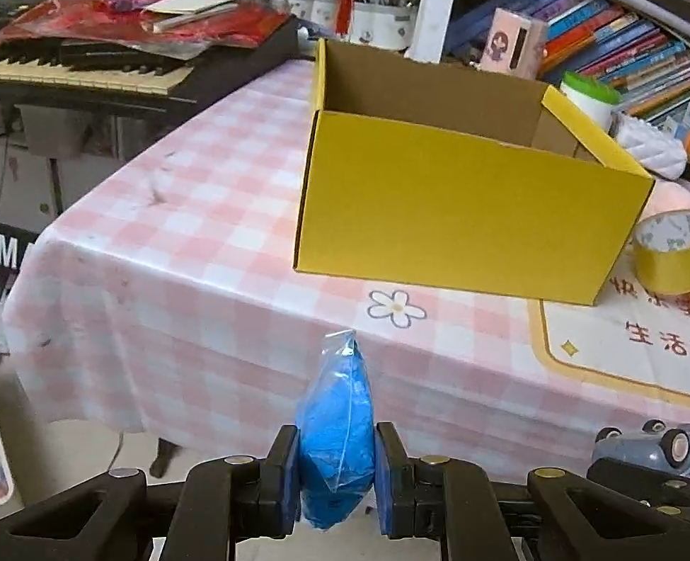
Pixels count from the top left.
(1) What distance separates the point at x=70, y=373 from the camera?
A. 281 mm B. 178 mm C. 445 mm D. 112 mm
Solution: C
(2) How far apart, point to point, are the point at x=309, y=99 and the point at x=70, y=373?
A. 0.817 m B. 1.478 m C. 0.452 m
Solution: C
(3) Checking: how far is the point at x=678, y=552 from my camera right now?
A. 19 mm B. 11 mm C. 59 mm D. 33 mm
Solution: C
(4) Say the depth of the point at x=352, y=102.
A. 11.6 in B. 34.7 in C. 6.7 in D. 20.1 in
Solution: D
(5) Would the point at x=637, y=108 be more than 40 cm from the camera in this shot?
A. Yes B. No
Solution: A
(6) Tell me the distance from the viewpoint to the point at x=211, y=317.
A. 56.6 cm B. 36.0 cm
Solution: B
